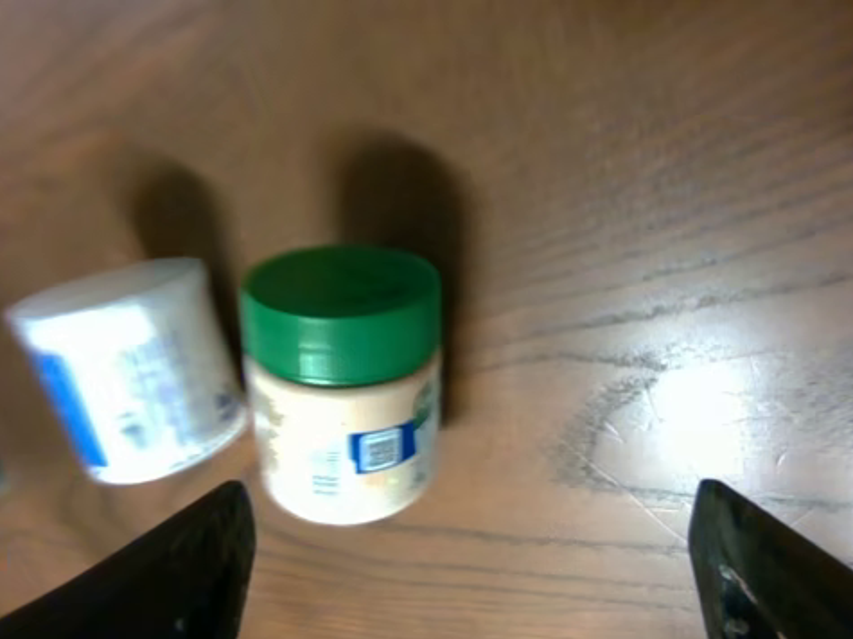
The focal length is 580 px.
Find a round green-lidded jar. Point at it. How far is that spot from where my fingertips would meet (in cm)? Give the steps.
Where the fingertips would meet: at (464, 534), depth: about 9.5 cm
Round green-lidded jar: at (340, 298), depth: about 18.0 cm
Ahead = object depth - fingertip depth = 18.0 - 9.5 = 8.5 cm
Right of the fingertips: about -3.8 cm
Down from the fingertips: about -4.2 cm
Total distance = sqrt(ahead^2 + right^2 + down^2) = sqrt(8.5^2 + (-3.8)^2 + (-4.2)^2) = 10.2 cm
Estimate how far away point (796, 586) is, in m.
0.07
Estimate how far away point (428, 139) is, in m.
0.20
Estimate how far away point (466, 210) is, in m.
0.20
